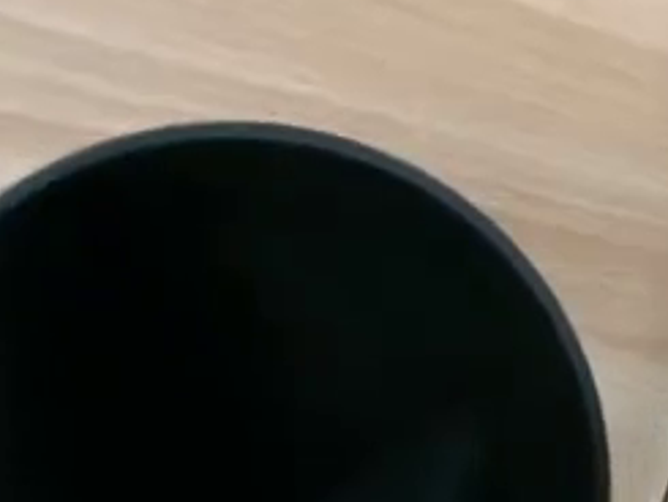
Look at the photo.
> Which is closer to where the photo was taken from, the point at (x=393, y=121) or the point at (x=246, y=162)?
point at (x=246, y=162)
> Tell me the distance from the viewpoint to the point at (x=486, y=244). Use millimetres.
95
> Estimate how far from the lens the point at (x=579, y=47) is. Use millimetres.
210
